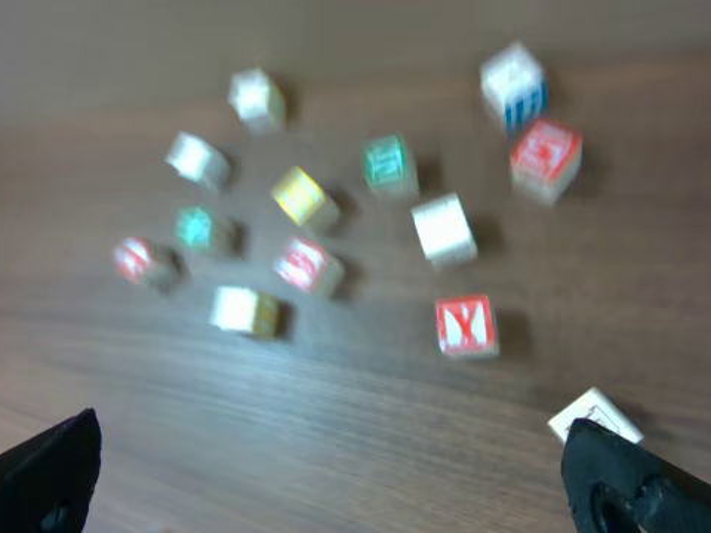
Question: find the forward offset of the red-lettered cube seen at (308, 267) from the fingertips along the tool axis
A: 9 inches
B: 6 inches
C: 14 inches
Answer: A

Question: The red-bordered wooden cube seen at (462, 313) is on the left or the right of the end effector?
A: right
B: left
Answer: A

Question: Tell me whether the red-lettered cube seen at (308, 267) sits left of the fingers.
A: Yes
B: No
Answer: A

Question: Could you work out how far sideways the hand has to go to line up with the plain pale cube seen at (443, 230)?
A: 3 inches right
B: 3 inches left
Answer: A

Question: Determine if the end effector, advanced 3 inches along its pointing direction, would still be short of the red-bordered wooden cube seen at (462, 313).
A: Yes
B: No
Answer: A

Question: Give me the range from the camera to the plain pale cube seen at (443, 230).
A: 12 inches
B: 25 inches
Answer: A

